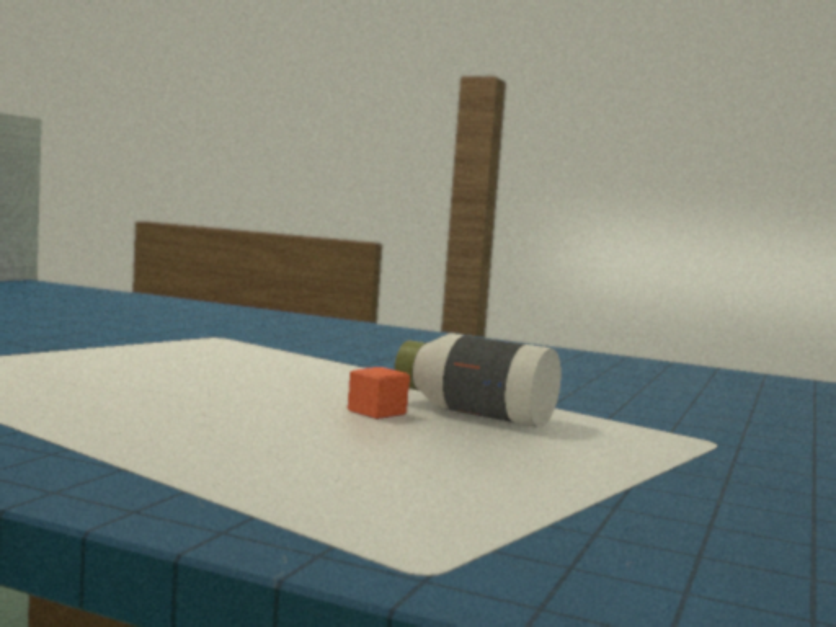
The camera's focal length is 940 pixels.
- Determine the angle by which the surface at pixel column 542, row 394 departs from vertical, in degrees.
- 0 degrees
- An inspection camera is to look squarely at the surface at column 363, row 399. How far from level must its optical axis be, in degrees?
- 0 degrees
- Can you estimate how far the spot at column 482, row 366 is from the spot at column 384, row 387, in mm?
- 57 mm
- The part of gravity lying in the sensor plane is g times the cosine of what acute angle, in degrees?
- 6 degrees
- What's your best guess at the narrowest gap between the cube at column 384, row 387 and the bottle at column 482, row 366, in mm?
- 13 mm
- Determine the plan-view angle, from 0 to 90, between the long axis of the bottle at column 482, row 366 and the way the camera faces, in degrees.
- 61 degrees
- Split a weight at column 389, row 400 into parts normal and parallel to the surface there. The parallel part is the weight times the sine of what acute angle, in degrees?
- 90 degrees
